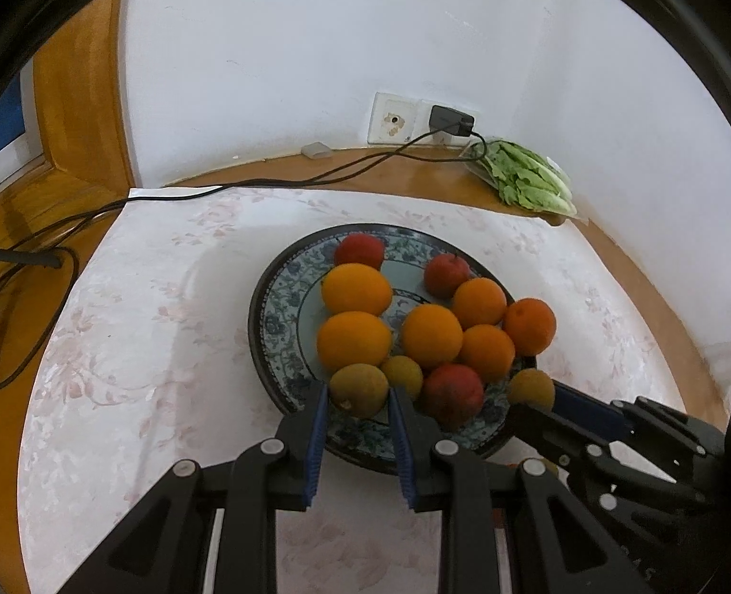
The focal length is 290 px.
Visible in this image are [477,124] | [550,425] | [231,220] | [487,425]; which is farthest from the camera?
[477,124]

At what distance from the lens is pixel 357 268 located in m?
0.157

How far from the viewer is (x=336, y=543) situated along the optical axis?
0.092m

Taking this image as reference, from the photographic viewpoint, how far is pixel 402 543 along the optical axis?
0.316 ft

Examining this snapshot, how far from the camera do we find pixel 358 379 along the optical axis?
0.113 meters

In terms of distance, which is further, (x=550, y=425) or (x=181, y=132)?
(x=181, y=132)

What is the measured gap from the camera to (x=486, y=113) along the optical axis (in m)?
0.499

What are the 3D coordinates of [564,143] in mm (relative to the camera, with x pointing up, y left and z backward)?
(350, -447, -474)

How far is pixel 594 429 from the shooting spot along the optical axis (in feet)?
0.333

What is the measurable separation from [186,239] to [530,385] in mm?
253

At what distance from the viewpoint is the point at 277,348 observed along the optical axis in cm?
14.2

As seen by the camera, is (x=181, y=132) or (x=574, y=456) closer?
(x=574, y=456)

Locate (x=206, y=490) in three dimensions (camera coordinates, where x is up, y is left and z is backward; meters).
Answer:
(-0.051, 0.042, -0.057)

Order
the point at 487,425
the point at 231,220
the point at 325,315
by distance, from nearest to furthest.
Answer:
the point at 487,425 < the point at 325,315 < the point at 231,220

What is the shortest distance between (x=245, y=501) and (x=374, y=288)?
0.120 meters

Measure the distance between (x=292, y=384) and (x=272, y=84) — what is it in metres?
0.336

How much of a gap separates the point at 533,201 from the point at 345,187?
0.294 meters

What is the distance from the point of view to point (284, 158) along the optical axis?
1.142 ft

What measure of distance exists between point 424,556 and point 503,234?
0.310m

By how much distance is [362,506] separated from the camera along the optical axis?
10.7 centimetres

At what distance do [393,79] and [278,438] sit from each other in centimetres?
46.4

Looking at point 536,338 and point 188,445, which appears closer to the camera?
point 188,445

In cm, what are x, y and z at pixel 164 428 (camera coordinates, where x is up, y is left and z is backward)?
(-6.3, 9.9, -10.8)
